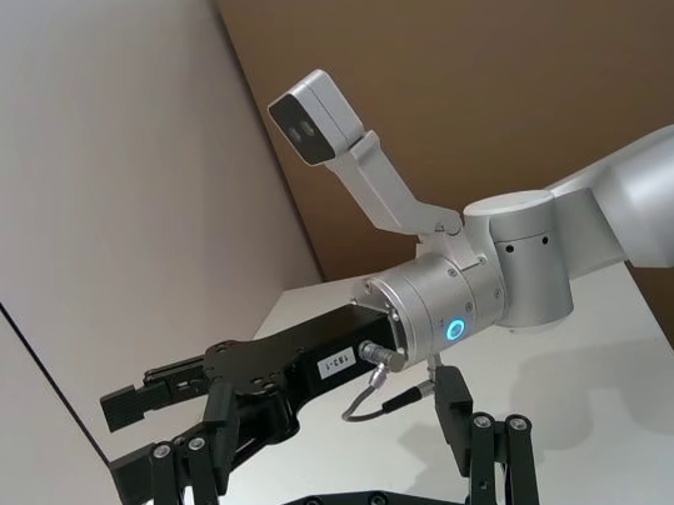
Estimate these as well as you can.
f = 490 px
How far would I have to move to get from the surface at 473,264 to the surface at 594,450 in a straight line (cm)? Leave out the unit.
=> 21.8
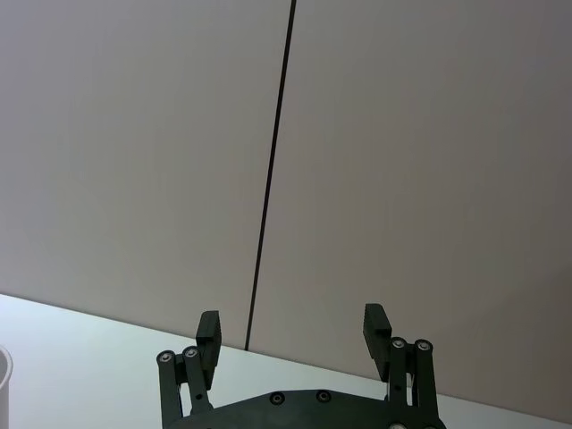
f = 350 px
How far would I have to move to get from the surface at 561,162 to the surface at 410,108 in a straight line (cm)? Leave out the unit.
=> 13.8
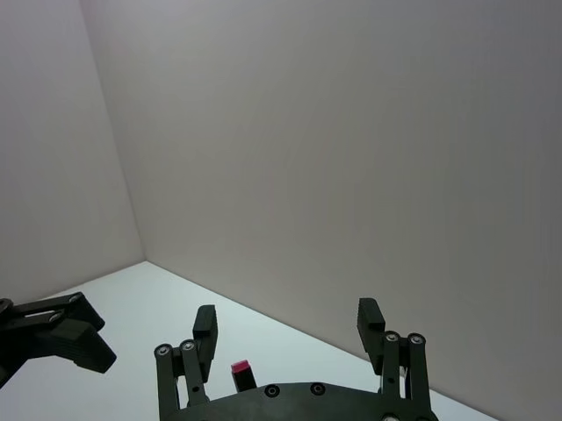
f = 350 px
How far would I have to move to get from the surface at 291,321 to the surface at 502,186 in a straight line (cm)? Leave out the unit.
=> 36.4
